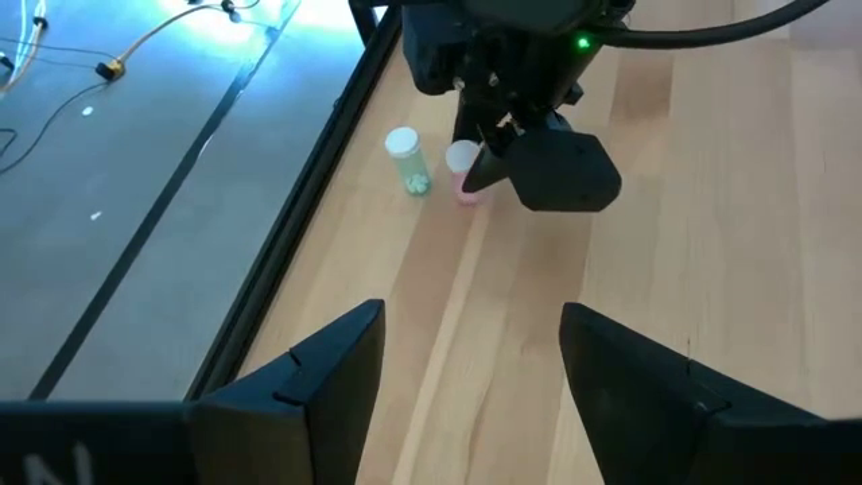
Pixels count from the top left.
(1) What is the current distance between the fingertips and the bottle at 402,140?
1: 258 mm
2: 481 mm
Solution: 1
